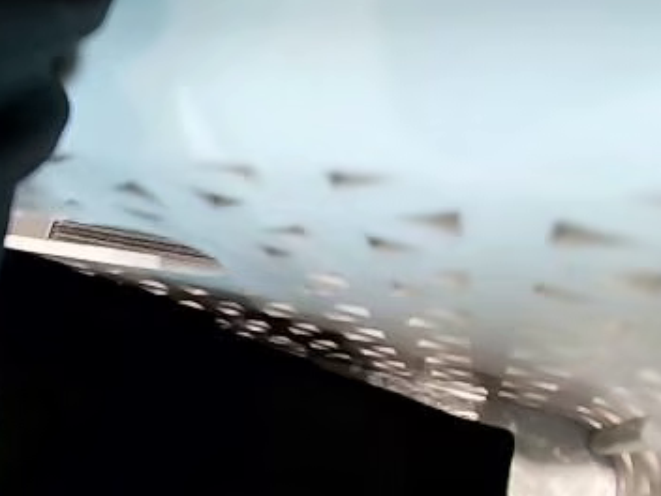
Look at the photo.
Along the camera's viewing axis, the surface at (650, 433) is 14.6 cm out.
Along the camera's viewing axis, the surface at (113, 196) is 8.0 cm out.
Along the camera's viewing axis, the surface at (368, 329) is 11.0 cm out.
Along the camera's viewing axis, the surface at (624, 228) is 6.1 cm out.
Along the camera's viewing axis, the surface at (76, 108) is 6.4 cm out.
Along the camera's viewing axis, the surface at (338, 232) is 7.3 cm out.
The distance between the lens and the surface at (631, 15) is 4.4 cm.
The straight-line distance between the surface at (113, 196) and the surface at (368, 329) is 5.3 cm.
